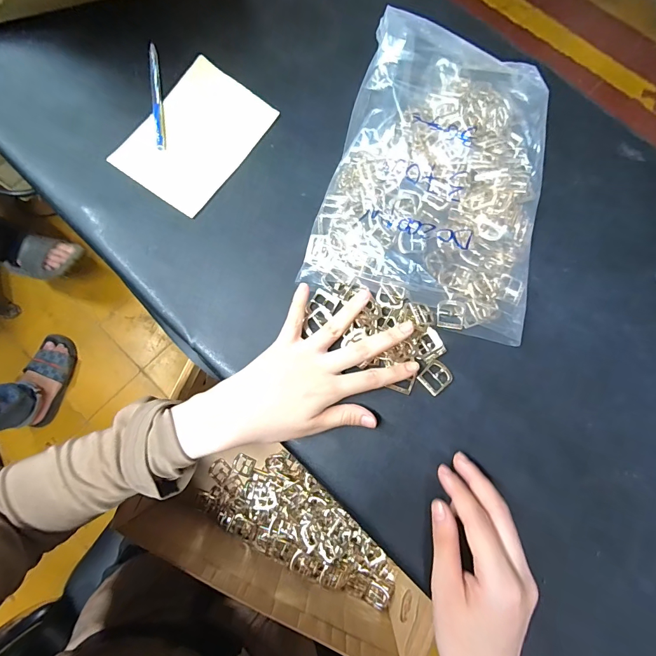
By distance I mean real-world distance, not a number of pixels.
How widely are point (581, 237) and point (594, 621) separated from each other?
1.083ft

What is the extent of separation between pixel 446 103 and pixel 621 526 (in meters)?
0.425

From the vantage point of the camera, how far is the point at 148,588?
37.5cm

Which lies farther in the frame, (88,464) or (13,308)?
(13,308)

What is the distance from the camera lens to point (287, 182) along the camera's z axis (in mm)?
372

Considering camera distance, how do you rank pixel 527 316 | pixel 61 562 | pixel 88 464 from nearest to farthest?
pixel 88 464, pixel 527 316, pixel 61 562

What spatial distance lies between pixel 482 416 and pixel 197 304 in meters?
0.281

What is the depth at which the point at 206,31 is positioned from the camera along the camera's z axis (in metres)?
0.406

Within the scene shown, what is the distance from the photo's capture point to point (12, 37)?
0.391m

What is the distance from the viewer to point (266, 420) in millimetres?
292

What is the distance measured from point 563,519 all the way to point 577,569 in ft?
0.124

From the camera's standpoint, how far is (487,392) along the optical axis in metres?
0.327

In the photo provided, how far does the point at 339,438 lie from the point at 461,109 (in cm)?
35.4

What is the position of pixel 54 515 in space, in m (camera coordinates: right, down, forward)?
(-0.209, 0.143, 0.277)

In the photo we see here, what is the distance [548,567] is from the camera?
29.4cm

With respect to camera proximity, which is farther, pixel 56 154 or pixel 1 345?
pixel 1 345

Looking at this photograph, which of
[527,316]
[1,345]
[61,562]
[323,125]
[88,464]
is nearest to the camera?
[88,464]

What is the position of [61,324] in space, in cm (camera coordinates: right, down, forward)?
(-73.5, -1.0, 100.2)

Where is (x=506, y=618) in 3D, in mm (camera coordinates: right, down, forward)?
(113, 182, 229)

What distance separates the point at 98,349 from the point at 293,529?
0.820 m

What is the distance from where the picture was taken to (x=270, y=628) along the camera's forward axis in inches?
14.27

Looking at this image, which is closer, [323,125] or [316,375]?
[316,375]

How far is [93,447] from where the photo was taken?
0.944 feet
